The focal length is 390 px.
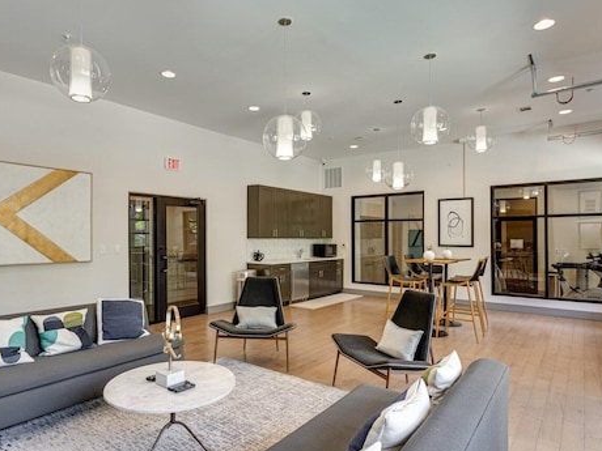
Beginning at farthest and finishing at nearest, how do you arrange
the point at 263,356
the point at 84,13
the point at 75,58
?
the point at 263,356
the point at 84,13
the point at 75,58

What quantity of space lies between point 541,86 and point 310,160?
519cm

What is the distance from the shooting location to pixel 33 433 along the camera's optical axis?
2666 millimetres

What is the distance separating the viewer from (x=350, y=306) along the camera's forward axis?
7.79 meters

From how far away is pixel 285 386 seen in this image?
361 centimetres

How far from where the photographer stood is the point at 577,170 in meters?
6.99

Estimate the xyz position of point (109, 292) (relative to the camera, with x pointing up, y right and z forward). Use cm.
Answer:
(-95, -273, 535)

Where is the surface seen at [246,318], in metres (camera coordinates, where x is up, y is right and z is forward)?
(-1.07, -0.63, 4.38)

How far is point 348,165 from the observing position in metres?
9.58

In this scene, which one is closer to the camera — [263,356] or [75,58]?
[75,58]

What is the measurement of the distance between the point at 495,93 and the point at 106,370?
5574mm

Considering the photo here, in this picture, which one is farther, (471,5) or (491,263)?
(491,263)

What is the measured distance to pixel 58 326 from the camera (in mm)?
3235

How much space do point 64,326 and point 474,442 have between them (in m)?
3.30

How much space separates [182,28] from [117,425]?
3.41 metres

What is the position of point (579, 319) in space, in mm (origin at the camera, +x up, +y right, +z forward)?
(-1620, 4736, 6848)

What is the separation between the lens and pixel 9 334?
2.94 metres

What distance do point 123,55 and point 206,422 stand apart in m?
3.69

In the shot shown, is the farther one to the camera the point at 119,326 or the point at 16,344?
the point at 119,326

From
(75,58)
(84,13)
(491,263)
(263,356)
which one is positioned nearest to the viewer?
(75,58)

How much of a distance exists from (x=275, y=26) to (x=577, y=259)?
663 cm

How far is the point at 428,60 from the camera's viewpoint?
432 cm

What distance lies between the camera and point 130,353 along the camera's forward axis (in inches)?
128
